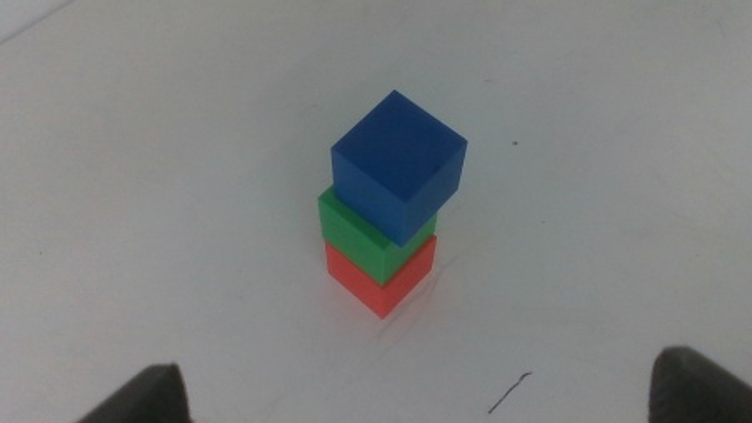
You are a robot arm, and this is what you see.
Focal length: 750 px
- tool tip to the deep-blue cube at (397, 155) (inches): 10.6
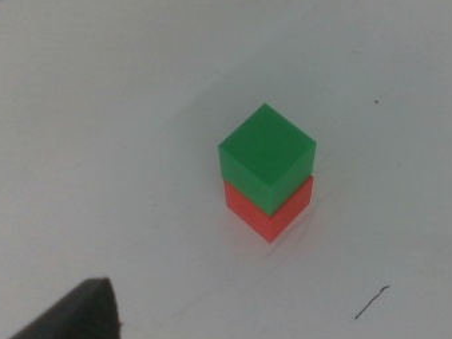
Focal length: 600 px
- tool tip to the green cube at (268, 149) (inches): 11.8
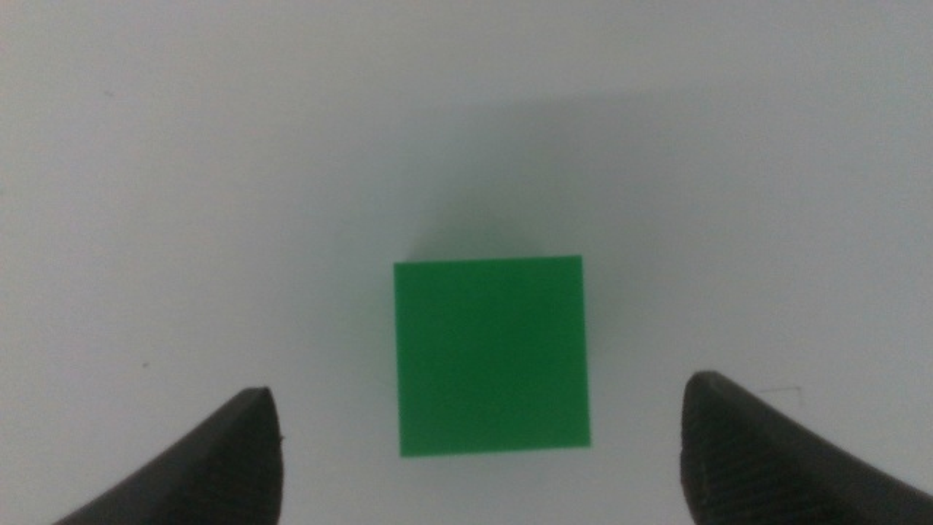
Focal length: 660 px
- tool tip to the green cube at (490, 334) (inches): 2.0
